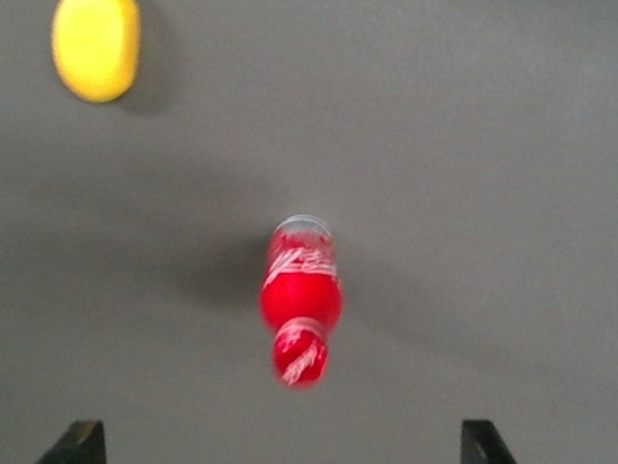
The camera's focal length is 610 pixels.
please estimate depth for pixel <432, 427> 51 cm.
Find the distance between pixel <297, 250> and pixel <245, 19>. 17 cm.
Please estimate how far pixel <529, 315> lies from pixel <204, 90>. 31 cm.
Which is at less depth: pixel <529, 315> or pixel <245, 19>? Pixel <245, 19>.
Pixel <378, 115> is how far from the camera? 44 cm.
